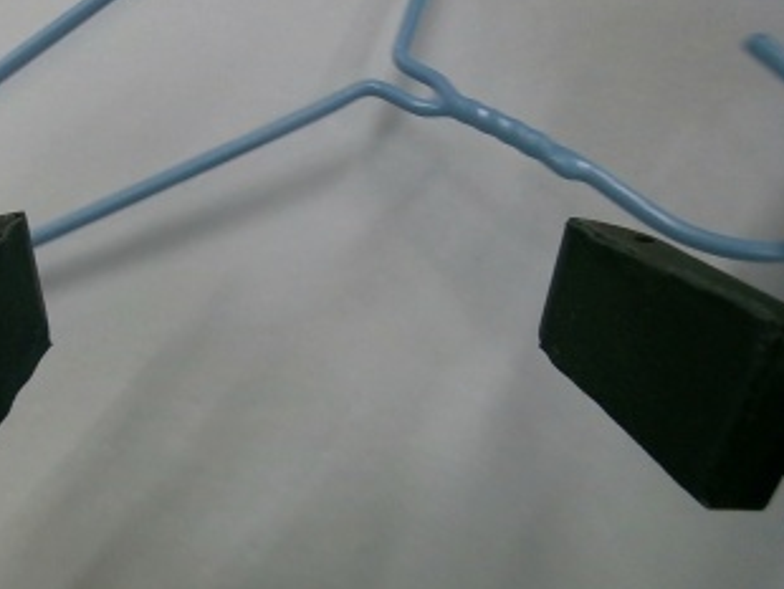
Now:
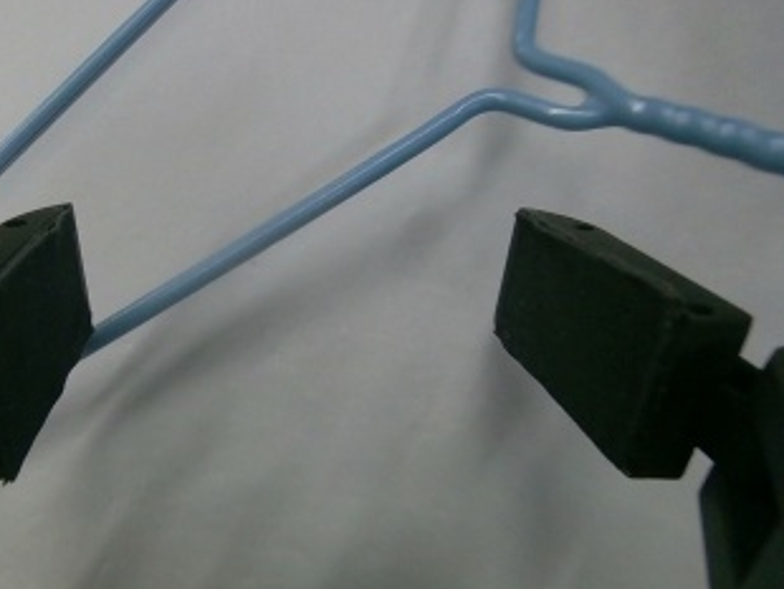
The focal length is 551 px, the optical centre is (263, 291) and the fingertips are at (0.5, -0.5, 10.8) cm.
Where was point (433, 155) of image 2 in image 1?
[336, 122]
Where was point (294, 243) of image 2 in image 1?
[220, 177]
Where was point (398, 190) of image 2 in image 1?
[307, 146]
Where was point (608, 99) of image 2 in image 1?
[445, 97]
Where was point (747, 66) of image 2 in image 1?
[578, 83]
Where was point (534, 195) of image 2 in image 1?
[416, 161]
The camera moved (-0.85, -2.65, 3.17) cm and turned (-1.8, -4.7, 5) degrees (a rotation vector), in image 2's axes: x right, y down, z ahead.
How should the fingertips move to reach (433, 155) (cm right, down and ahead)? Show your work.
Same point in image 1: (336, 122)
Lens distortion: small
Corrected for the turn = (336, 122) rotated by (1.8, 4.7, -5) degrees = (367, 93)
Shift in x = 367 - 433 = -66 px
Pixels from centre = 367 - 263 = 104 px
Depth = (focal length * move right - pixels from centre * move ahead) / shift = (551 * (-0.85) - 104 * 3.17) / (-66) = (-468.35 - 329.68) / (-66) = -798.03 / (-66) = 12.1 cm
Right of the camera = (x - centre x) * depth / focal length = (433 - 263) * 12.1 / 551 = 3.7 cm
Down from the camera = (y - centre y) * depth / focal length = (155 - 291) * 12.1 / 551 = -3.0 cm
Offset = (right, down, depth) - fingertips = (3.7, -3.0, 12.1) - (0.5, -0.5, 10.8) = (3.2, -2.5, 1.3) cm
Would the fingertips close on that exact spot? no
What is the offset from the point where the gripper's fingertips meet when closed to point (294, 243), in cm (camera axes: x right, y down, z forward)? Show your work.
Same point in image 1: (220, 177)
Lens distortion: small
Corrected for the turn = (220, 177) rotated by (1.8, 4.7, -5) degrees = (255, 162)
Shift in y = 162 - 243 = -81 px
Pixels from centre = 162 - 291 = -129 px
Depth = (focal length * move down - pixels from centre * move ahead) / shift = (551 * (-2.65) - (-129) * 3.17) / (-81) = (-1460.15 - (-408.93)) / (-81) = -1051.22 / (-81) = 13.0 cm
Right of the camera = (x - centre x) * depth / focal length = (294 - 263) * 13.0 / 551 = 0.7 cm
Down from the camera = (y - centre y) * depth / focal length = (243 - 291) * 13.0 / 551 = -1.1 cm
Offset = (right, down, depth) - fingertips = (0.7, -1.1, 13.0) - (0.5, -0.5, 10.8) = (0.2, -0.6, 2.2) cm
Would the fingertips close on that exact spot? no
